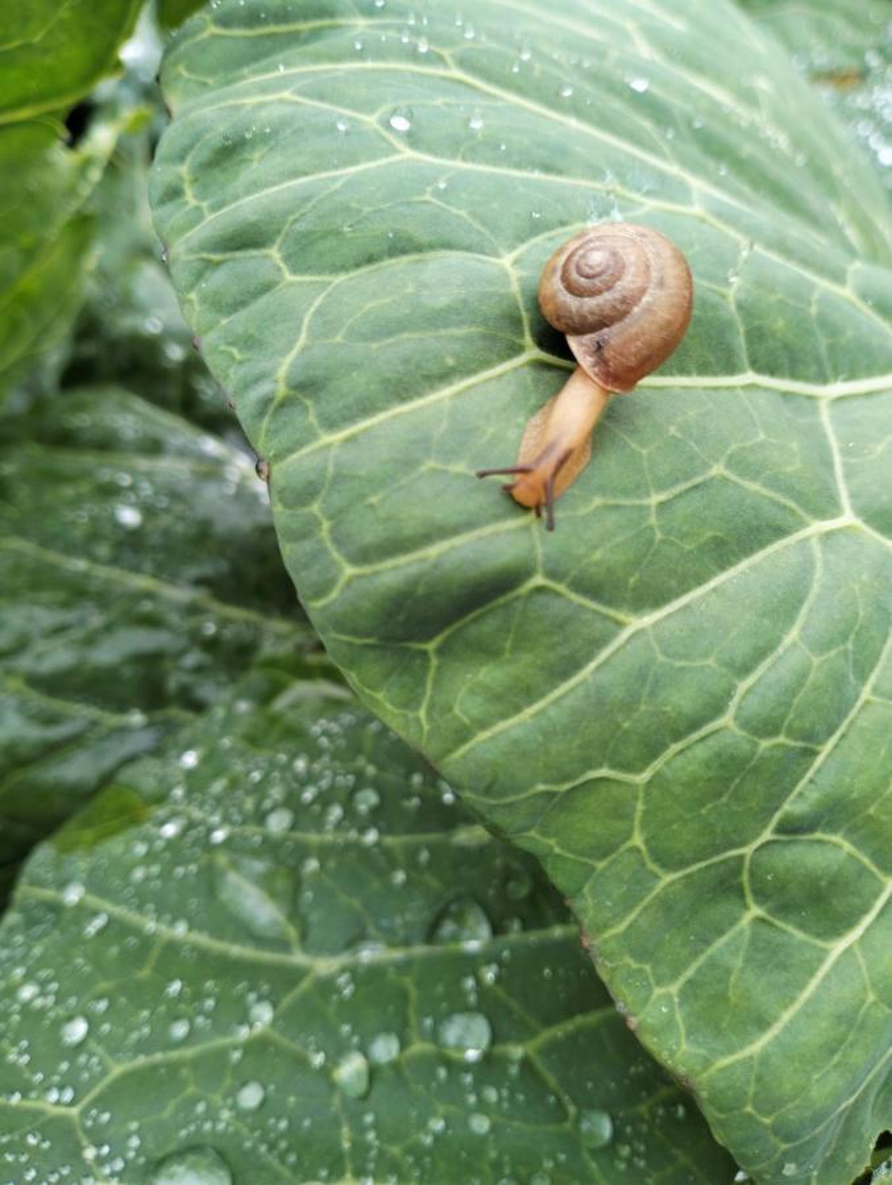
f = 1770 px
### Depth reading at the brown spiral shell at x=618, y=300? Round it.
approx. 17 centimetres

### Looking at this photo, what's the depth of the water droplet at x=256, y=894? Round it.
approx. 22 centimetres

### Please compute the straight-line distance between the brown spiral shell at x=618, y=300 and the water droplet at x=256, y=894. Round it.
approx. 9 centimetres

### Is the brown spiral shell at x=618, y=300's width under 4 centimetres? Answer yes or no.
yes

